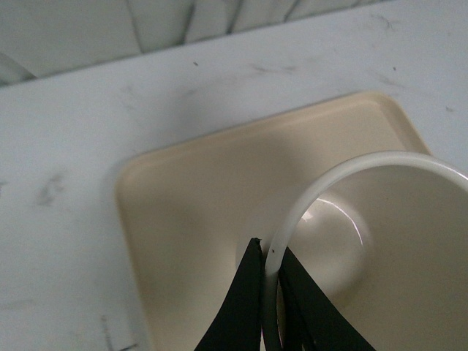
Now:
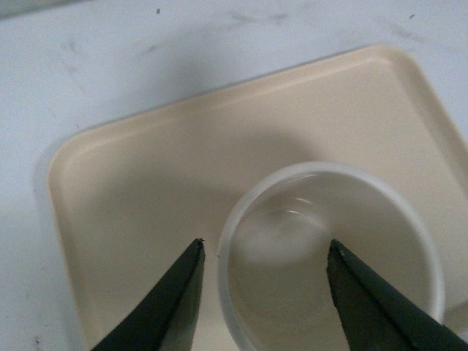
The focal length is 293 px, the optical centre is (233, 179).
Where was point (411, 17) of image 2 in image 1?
[394, 69]
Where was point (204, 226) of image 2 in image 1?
[236, 229]
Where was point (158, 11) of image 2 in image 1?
[195, 64]
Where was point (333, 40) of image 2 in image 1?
[333, 87]
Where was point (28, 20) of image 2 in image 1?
[97, 70]
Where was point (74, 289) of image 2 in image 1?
[135, 277]
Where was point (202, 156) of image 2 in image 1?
[233, 175]
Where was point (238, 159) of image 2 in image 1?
[261, 177]
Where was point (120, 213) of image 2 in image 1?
[170, 218]
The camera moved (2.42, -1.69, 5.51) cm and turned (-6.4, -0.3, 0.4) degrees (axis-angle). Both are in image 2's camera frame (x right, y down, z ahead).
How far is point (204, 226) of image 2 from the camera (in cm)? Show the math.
In image 1: (236, 229)
Lens distortion: small
Corrected for the turn = (236, 229) rotated by (6.4, 0.3, -0.4) degrees = (238, 196)
Shift in x = 238 - 204 = 34 px
Pixels from centre = 238 - 233 = 5 px
Depth = (focal length * move right - pixels from centre * move ahead) / shift = (293 * 2.42 - 5 * 5.51) / 34 = (709.06 - 27.55) / 34 = 681.51 / 34 = 20.0 cm
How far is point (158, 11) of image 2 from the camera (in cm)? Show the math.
In image 1: (195, 64)
Lens distortion: small
Corrected for the turn = (195, 64) rotated by (6.4, 0.3, -0.4) degrees = (194, 25)
Shift in x = 194 - 158 = 36 px
Pixels from centre = 194 - 233 = -39 px
Depth = (focal length * move right - pixels from centre * move ahead) / shift = (293 * 2.42 - (-39) * 5.51) / 36 = (709.06 - (-214.89)) / 36 = 923.95 / 36 = 25.7 cm
